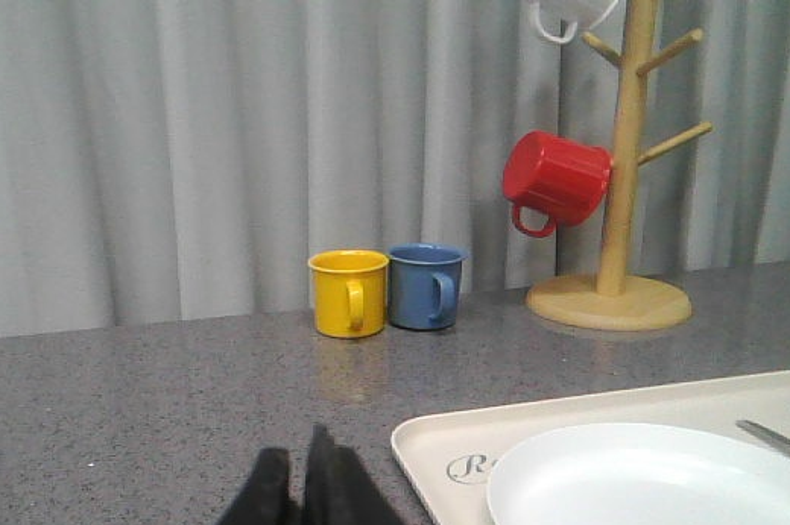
> Planning a pinch grasp: is the blue mug @ (x=426, y=269) narrower than the 3 centimeters finger gap?
(A) Yes (B) No
B
> How wide does the hand have to open to take the yellow mug @ (x=348, y=276)?
(A) 6.5 centimeters (B) 4.1 centimeters (C) 2.5 centimeters
A
